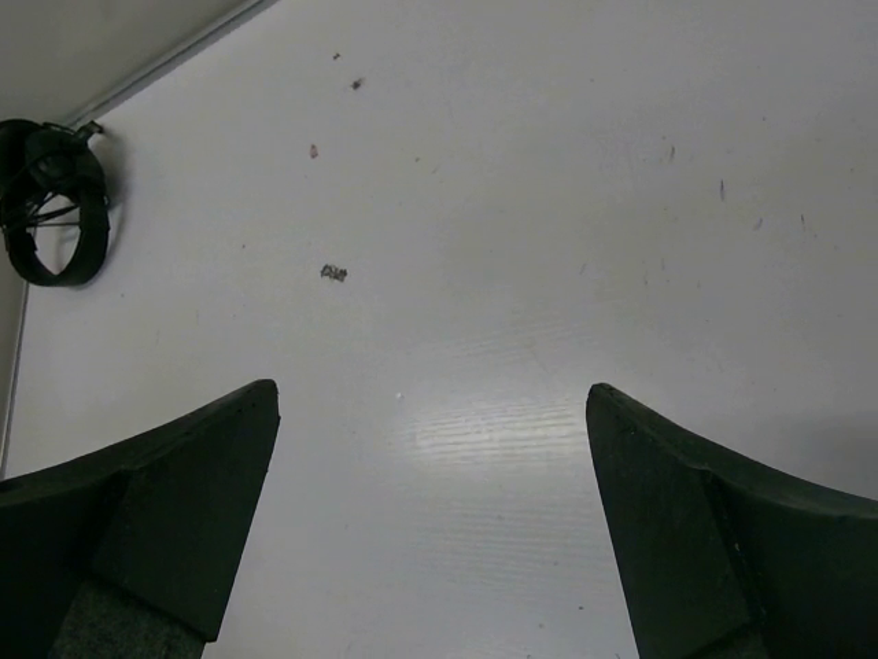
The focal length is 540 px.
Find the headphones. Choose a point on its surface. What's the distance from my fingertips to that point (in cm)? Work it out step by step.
Where the fingertips would meet: pixel (429, 395), depth ≈ 14.9 cm
Headphones: pixel (47, 161), depth ≈ 59.5 cm
Forward = object depth − fingertip depth = 59.5 − 14.9 = 44.6 cm
Right of the fingertips ≈ -44.5 cm
Down from the fingertips ≈ -20.3 cm
Total distance = √(forward² + right² + down²) = √(44.6² + (-44.5)² + (-20.3)²) = 66.2 cm
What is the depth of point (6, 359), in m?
0.739
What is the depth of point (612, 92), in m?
0.340
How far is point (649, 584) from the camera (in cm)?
10.4
